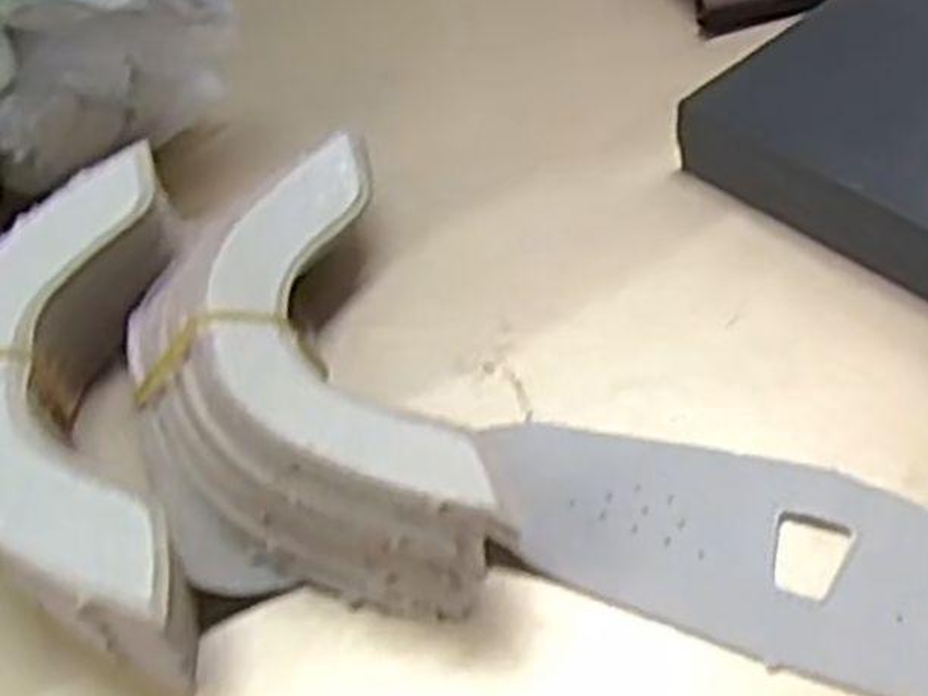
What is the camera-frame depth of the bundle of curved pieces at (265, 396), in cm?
32.3
